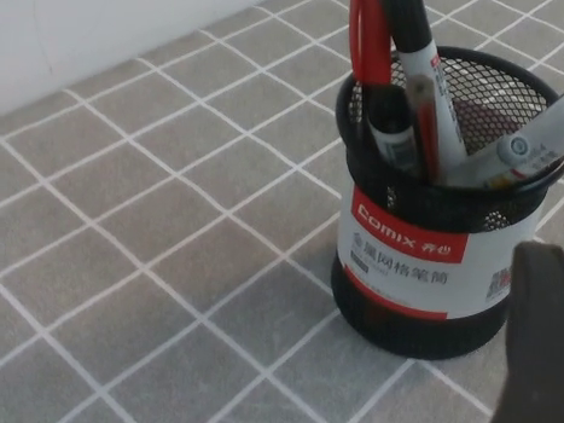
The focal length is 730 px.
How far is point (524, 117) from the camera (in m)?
0.292
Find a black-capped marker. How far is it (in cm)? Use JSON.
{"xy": [411, 48], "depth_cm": 27.1}
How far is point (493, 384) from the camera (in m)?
0.300
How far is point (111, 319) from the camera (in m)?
0.307
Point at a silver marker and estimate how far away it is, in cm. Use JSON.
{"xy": [550, 134], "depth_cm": 22.5}
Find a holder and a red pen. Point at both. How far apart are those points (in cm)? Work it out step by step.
Holder: at (417, 248), depth ≈ 26.3 cm
Red pen: at (368, 42), depth ≈ 27.2 cm
Gap across the image ≈ 7.7 cm
Depth gap = 27.2 − 26.3 = 0.9 cm
Distance = √(gap across the image² + depth gap²) = √(7.7² + 0.9²) = 7.8 cm
